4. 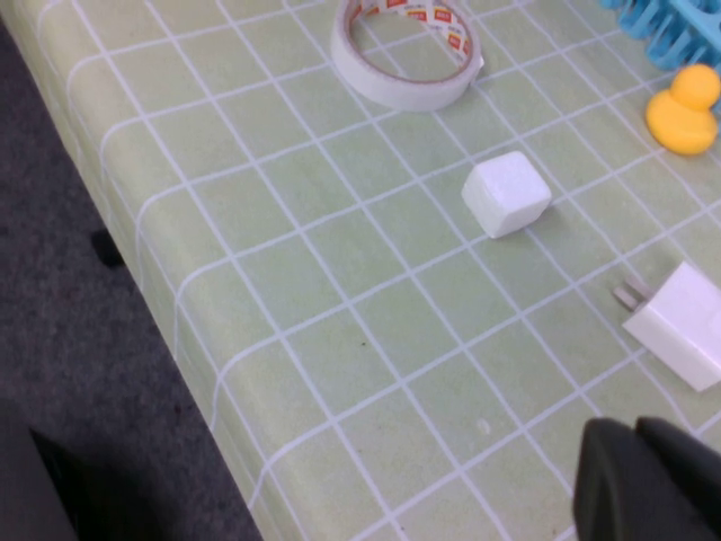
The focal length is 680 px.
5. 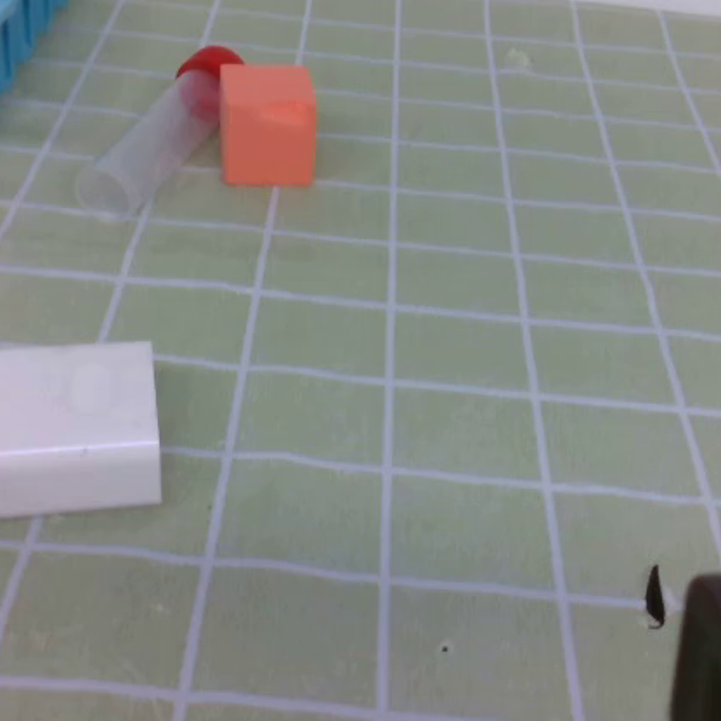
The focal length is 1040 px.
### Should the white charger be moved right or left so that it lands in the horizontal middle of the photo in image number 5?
right

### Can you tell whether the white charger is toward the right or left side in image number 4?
right

